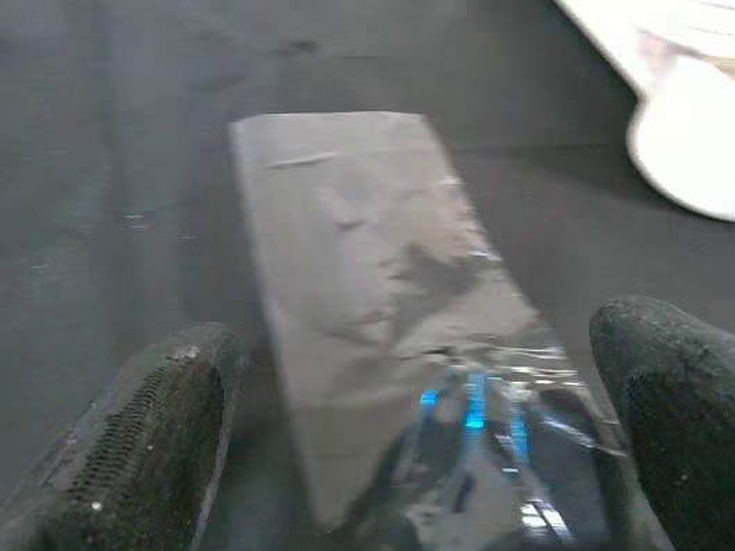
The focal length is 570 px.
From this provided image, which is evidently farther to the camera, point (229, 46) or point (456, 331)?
point (229, 46)

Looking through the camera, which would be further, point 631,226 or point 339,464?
point 631,226

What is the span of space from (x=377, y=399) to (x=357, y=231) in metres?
0.06

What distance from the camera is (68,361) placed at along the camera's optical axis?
0.14m

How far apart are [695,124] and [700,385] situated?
13.2 centimetres

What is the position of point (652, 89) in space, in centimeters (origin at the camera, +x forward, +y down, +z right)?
(18.4, -6.2, 9.4)

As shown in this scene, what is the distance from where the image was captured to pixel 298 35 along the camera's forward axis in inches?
8.78

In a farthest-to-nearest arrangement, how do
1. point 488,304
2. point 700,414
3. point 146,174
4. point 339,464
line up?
point 146,174, point 488,304, point 339,464, point 700,414

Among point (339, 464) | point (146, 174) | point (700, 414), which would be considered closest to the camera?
point (700, 414)

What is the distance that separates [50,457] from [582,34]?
235mm

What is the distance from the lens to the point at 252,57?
21.4cm

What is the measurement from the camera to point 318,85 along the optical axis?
20.4cm

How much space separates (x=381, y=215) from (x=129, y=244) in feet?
0.24

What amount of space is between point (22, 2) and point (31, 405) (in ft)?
0.62

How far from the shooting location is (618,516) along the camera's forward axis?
9.1 centimetres

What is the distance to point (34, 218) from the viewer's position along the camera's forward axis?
170mm

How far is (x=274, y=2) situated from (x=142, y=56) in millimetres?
60

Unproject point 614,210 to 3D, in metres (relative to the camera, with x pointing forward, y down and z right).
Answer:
(0.173, -0.020, 0.077)

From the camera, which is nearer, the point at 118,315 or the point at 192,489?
the point at 192,489

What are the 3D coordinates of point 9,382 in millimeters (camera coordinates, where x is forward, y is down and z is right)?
(139, 26, -87)

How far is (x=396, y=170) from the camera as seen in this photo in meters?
0.17

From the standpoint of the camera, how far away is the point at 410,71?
0.689ft

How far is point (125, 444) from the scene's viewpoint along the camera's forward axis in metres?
0.07
